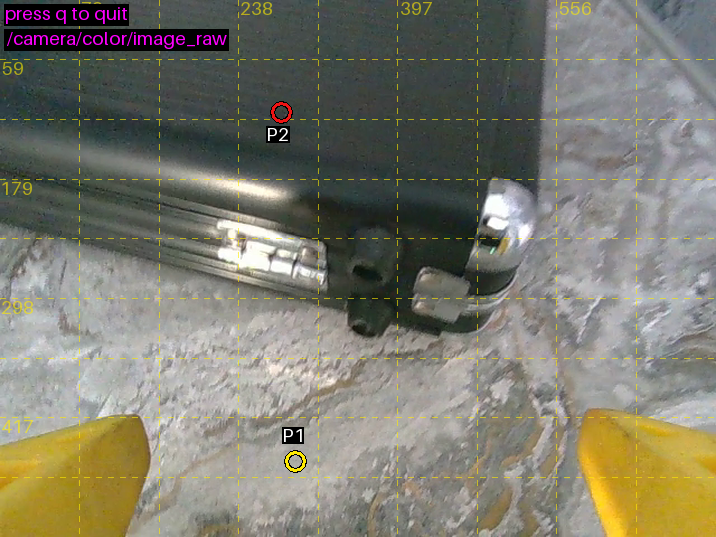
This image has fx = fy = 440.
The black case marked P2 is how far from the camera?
0.111 metres
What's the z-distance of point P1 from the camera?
0.129 metres
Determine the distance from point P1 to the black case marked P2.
0.099 metres
